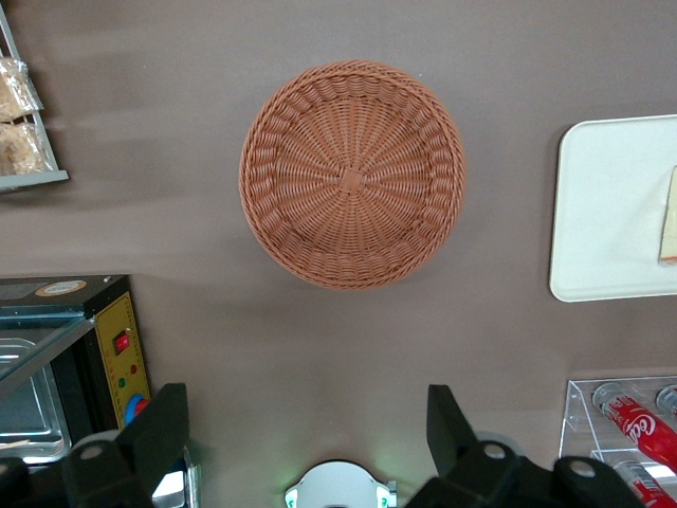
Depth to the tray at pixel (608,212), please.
59.5 centimeters or so.
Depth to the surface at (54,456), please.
58.2 centimeters or so.
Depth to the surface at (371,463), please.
72.5 centimeters or so.
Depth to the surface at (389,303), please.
63.8 centimeters or so.
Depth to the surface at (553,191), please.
58.8 centimeters or so.
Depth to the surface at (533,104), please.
55.4 centimeters or so.
